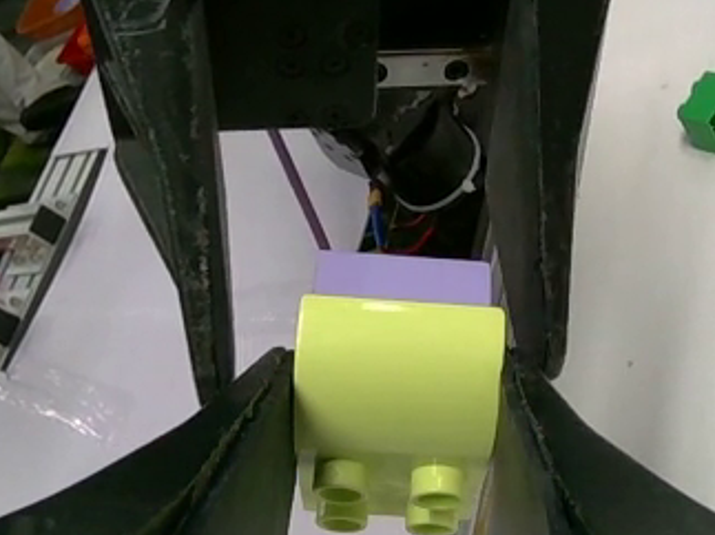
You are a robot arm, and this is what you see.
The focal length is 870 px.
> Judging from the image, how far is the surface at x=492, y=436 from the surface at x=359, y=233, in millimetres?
Roughly 484 millimetres in a straight line.
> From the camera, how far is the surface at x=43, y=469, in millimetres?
The depth is 703 millimetres.
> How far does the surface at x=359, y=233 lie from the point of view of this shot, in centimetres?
Maybe 61.3 centimetres.
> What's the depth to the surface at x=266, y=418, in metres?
It's roughly 0.114 metres from the lens.
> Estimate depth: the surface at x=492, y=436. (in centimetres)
I'd estimate 13.2 centimetres.
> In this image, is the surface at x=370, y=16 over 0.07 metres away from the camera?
yes
